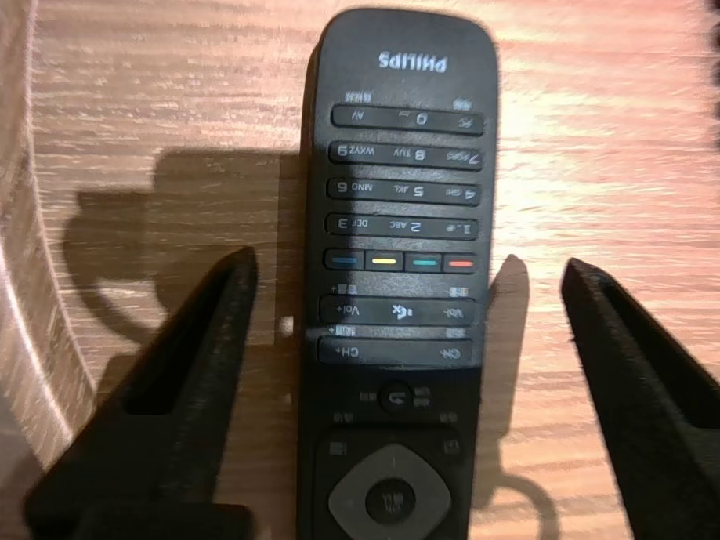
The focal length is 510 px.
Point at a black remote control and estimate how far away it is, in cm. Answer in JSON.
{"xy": [403, 77], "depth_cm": 8.9}
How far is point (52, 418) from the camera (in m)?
0.140
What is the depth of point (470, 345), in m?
0.099
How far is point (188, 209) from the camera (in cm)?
14.7
